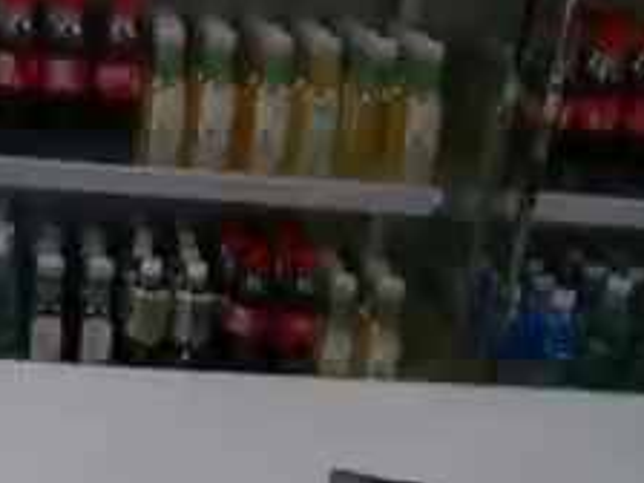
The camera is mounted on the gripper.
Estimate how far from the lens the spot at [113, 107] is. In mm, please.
1301 millimetres

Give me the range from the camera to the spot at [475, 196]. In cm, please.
136.1 centimetres

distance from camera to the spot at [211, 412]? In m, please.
0.557 metres

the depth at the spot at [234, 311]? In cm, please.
141.4 centimetres

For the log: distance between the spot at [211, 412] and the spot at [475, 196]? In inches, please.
33.9 inches

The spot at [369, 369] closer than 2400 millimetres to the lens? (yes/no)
yes

